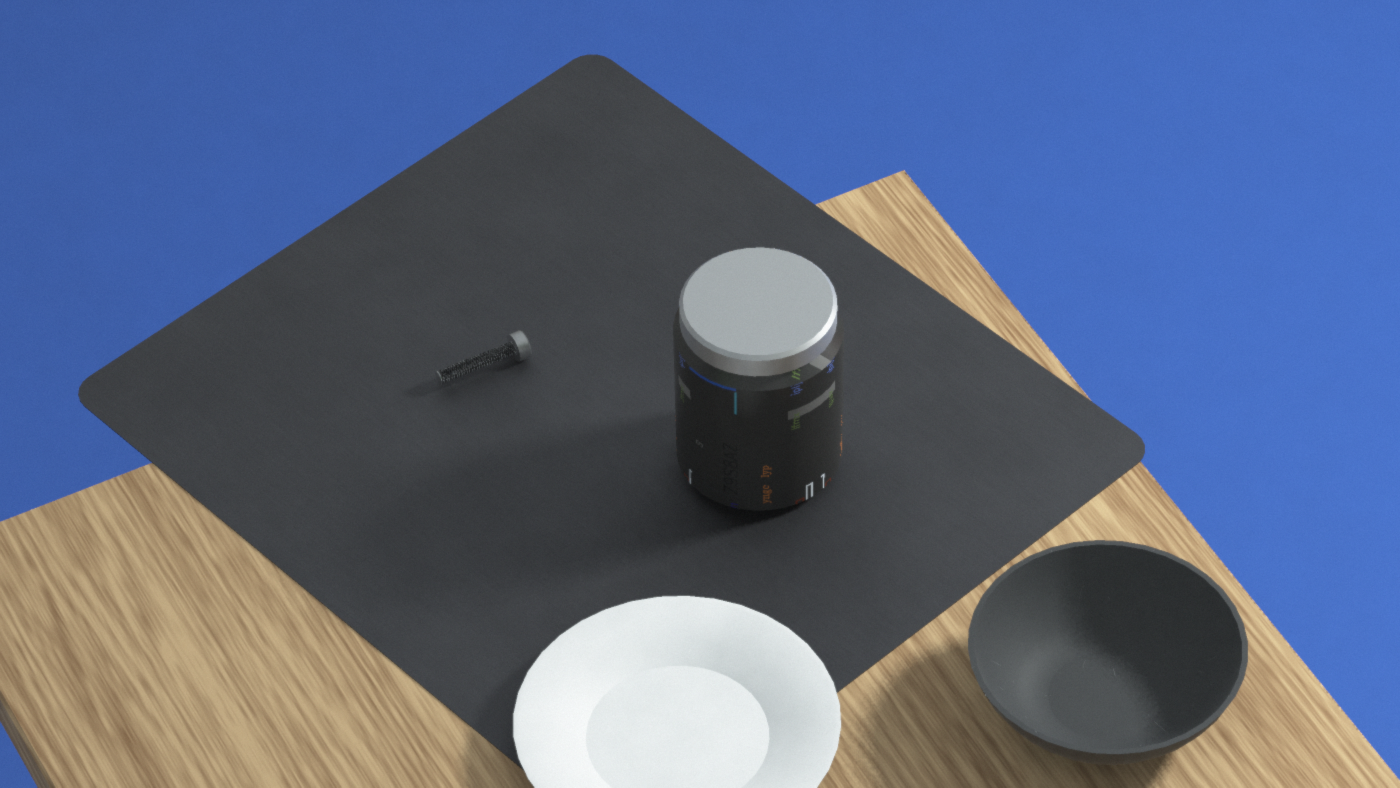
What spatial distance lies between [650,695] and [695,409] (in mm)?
150

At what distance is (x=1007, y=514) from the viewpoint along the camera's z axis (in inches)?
98.46

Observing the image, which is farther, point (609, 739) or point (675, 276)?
point (675, 276)

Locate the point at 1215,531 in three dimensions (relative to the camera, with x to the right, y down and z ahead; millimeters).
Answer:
(347, 92, 3301)

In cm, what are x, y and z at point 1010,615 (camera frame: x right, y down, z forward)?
(15.3, 10.9, 242.2)

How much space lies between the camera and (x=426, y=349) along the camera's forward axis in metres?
2.587

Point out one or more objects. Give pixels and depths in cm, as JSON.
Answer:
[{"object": "bowl", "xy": [1107, 650], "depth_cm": 243.3}]

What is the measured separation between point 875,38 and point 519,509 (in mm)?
1197

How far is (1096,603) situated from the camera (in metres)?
2.439

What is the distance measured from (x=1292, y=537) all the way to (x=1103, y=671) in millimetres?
895

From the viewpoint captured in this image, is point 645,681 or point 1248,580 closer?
point 645,681

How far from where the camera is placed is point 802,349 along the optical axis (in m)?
2.426

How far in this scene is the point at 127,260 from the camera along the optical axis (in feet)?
11.457

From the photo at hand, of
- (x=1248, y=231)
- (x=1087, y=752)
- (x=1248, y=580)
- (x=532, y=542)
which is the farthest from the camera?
(x=1248, y=231)

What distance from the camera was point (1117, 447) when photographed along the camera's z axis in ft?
8.305

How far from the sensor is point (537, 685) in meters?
2.408

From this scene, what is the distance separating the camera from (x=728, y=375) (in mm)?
2434

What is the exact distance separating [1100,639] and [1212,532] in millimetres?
875
